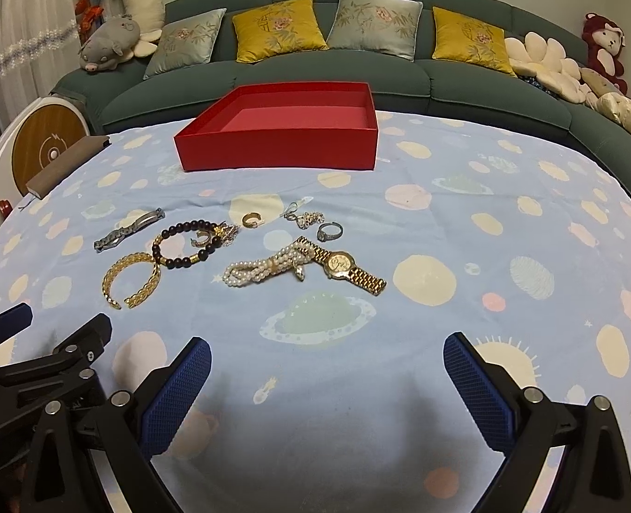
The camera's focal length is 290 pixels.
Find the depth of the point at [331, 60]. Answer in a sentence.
The range from the camera to the point at [331, 60] is 88.5 cm.

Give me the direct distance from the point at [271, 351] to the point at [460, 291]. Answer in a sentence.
The real-world distance between the point at [271, 351] and the point at [460, 291] is approximately 13.8 cm.

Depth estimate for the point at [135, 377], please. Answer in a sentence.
The estimated depth of the point at [135, 377] from the camera is 15.0 cm.

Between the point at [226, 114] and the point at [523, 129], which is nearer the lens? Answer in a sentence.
Weighing the point at [523, 129] against the point at [226, 114] for camera distance, the nearer is the point at [226, 114].

